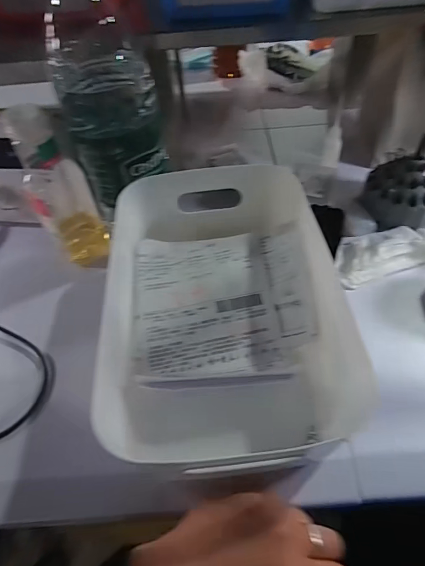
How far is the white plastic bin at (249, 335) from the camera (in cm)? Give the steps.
Endpoints: (236, 165), (236, 462)
True span ≈ 30.6 cm
Span in the image = 462 - 165 = 297 px
Focal length ≈ 370 px
Depth = focal length · true span / span in the image = 370 · 30.6 / 297 = 38.1 cm
